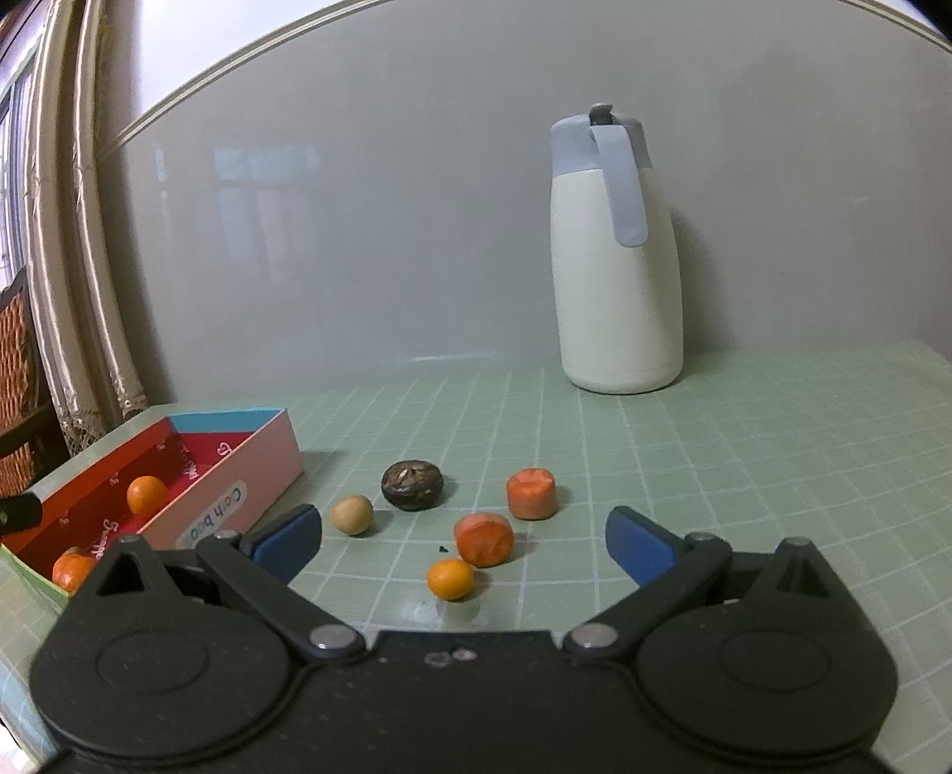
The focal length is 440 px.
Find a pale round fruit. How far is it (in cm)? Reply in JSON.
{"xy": [351, 514], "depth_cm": 26.2}
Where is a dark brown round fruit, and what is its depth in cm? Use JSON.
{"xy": [411, 484], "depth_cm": 28.4}
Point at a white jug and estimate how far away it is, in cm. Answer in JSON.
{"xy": [616, 275], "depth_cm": 36.0}
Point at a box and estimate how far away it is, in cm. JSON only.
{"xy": [223, 466], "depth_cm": 26.6}
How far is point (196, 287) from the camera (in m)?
0.625
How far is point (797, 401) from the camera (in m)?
0.324
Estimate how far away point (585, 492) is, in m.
0.276
